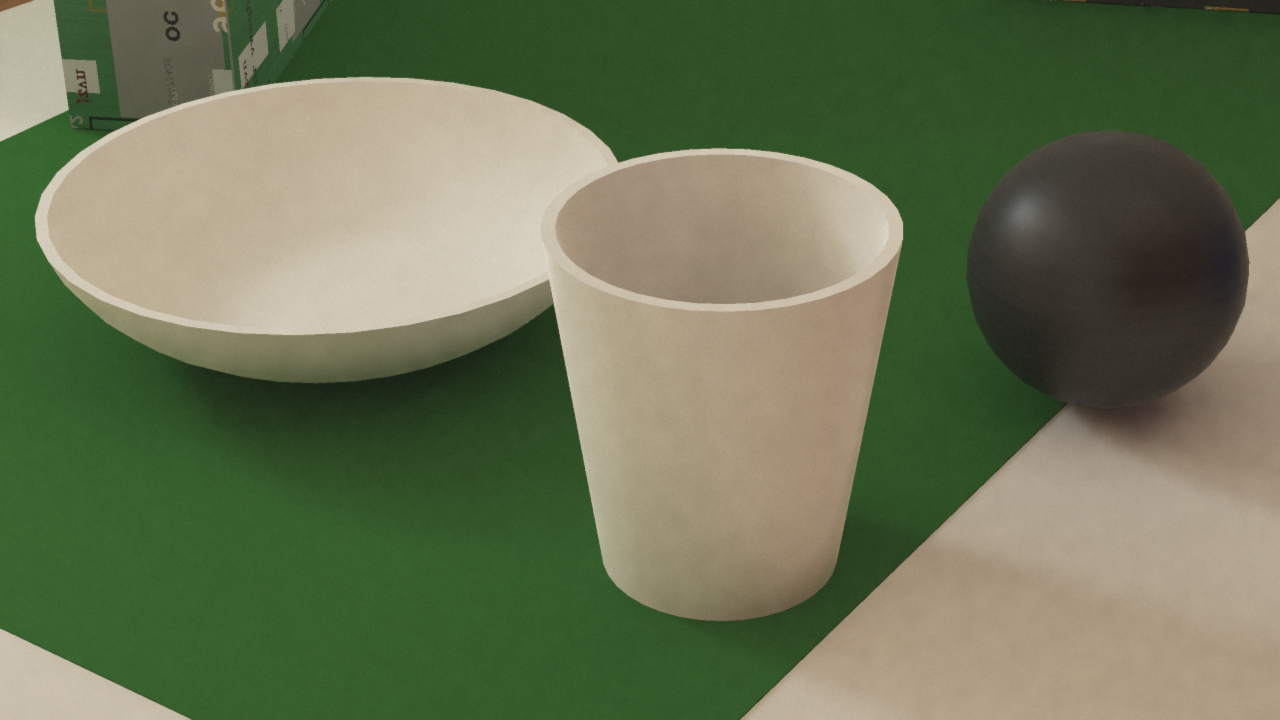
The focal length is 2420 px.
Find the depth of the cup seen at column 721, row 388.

Somewhere near 0.477 metres.

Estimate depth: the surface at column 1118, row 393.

Somewhere near 0.566 metres.

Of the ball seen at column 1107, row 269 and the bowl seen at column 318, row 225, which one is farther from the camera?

the bowl

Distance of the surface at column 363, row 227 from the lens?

0.671 metres, roughly.

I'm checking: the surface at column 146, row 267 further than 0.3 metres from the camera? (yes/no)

yes

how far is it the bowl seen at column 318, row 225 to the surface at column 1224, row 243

That's roughly 0.251 metres.

